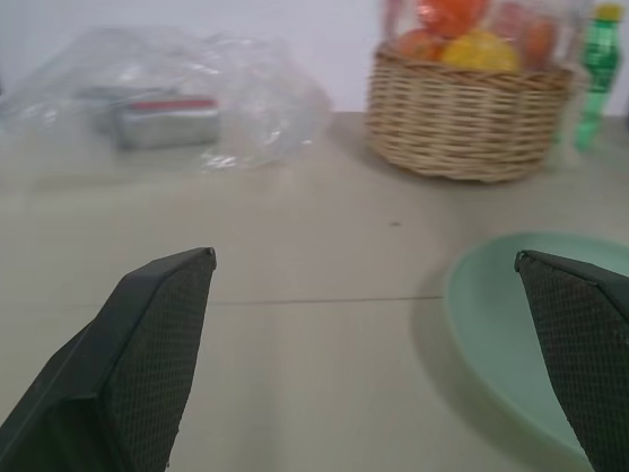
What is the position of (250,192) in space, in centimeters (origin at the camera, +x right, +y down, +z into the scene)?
(-5.9, -4.1, 41.6)

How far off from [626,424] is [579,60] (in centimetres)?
46.2

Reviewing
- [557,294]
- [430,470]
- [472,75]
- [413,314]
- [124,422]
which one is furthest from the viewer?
[472,75]

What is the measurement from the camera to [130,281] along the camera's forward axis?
7.8 cm

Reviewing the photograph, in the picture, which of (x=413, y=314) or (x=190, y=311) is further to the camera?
(x=413, y=314)

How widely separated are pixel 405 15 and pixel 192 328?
1.413 ft

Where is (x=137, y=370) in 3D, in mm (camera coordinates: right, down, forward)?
(-25, 19, 65)

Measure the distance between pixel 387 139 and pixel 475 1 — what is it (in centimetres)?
14.9

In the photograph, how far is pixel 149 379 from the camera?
0.223 ft

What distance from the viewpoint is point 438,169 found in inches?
17.15

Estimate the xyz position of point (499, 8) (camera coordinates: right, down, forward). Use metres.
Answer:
(0.172, -0.211, 0.403)

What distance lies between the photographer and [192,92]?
1.546 feet

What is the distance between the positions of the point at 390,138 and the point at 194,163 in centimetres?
20.1

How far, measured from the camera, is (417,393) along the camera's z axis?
225mm

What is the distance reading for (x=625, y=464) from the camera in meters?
0.07

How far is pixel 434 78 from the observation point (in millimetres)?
409

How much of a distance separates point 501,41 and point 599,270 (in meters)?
0.40

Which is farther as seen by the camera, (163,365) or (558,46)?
(558,46)

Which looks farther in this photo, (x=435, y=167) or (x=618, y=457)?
(x=435, y=167)

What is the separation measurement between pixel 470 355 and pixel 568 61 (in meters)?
0.35

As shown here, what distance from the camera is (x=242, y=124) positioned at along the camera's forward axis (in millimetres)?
446

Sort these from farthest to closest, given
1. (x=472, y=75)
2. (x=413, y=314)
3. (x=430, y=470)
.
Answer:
1. (x=472, y=75)
2. (x=413, y=314)
3. (x=430, y=470)

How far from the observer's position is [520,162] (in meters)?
0.43
